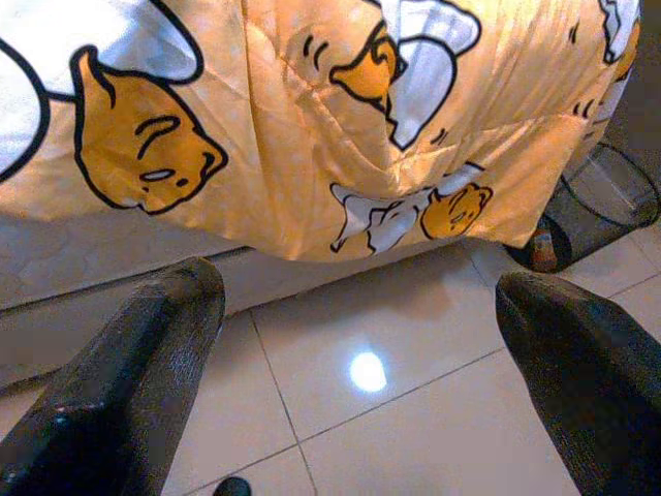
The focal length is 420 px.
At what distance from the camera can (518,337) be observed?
0.09m

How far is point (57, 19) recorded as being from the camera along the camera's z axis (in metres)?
0.28

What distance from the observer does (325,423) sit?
2.474 feet

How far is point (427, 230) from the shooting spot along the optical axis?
708 millimetres

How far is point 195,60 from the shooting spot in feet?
1.07

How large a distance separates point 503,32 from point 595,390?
0.49 meters

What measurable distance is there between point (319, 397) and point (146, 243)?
0.45 m

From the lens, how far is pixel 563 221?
37.76 inches

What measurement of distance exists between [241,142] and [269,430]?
1.764 feet

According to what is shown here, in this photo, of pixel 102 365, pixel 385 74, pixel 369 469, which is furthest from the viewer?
pixel 369 469

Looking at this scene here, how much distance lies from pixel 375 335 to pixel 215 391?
1.067 ft

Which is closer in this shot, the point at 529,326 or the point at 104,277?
the point at 529,326

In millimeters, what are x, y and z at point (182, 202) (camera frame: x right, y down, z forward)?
(-144, -40, 405)

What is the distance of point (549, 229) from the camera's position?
1.02 meters

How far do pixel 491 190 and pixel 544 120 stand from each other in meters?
0.14

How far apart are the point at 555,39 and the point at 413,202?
0.847 feet

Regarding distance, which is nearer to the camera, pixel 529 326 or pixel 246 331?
pixel 529 326

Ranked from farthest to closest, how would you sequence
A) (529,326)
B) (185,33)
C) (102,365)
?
(185,33) → (529,326) → (102,365)

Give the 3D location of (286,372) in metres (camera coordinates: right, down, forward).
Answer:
(-0.083, 0.239, 0.782)

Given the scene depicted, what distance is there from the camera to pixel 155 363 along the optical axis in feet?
0.21

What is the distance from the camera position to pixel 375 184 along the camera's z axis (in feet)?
1.54

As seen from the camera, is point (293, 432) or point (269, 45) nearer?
point (269, 45)

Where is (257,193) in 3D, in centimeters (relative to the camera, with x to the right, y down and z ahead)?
(-7.5, -5.1, 42.8)
